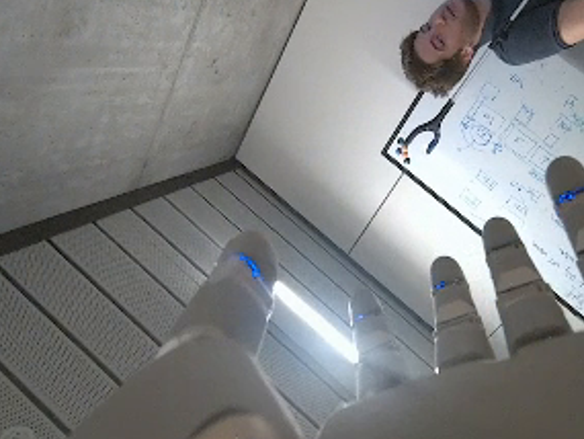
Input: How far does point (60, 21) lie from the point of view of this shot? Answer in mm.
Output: 1362
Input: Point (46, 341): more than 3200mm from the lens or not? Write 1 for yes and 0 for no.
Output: 0
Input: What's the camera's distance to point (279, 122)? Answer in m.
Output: 2.577
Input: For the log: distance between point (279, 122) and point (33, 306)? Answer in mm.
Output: 1500
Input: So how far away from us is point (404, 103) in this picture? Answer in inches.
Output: 86.9
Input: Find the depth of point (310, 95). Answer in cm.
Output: 245.0
